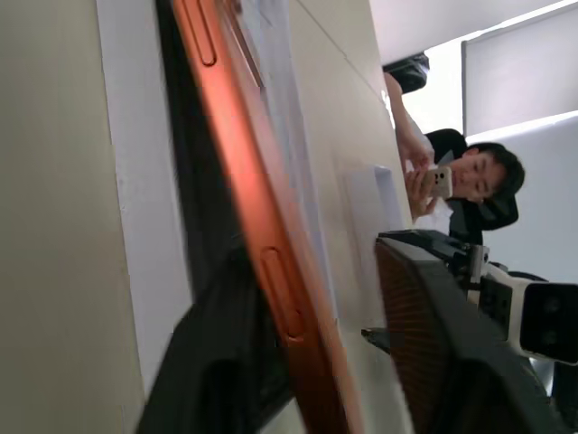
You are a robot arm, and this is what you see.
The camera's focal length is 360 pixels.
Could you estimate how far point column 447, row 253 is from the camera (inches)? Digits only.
9.4
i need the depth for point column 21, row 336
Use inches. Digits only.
2.7
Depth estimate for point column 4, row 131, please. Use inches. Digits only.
2.9
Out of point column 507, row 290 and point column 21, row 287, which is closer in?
point column 21, row 287
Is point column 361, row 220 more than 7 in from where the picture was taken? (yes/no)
yes
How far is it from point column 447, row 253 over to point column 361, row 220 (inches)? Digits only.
3.6
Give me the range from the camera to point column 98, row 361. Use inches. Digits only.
3.2
